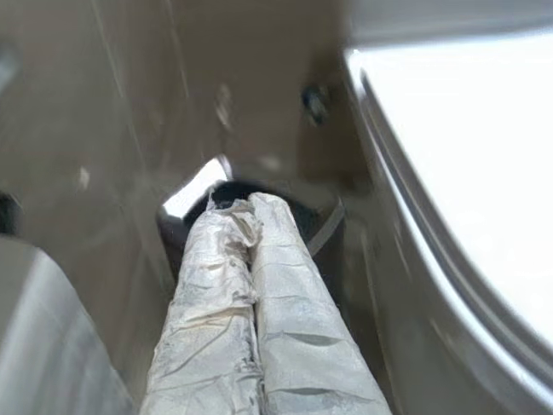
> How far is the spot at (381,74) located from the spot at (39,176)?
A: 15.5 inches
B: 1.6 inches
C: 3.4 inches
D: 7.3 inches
A
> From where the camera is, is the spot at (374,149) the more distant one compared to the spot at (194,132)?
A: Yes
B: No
B
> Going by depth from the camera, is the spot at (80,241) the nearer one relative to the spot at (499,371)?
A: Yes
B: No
B
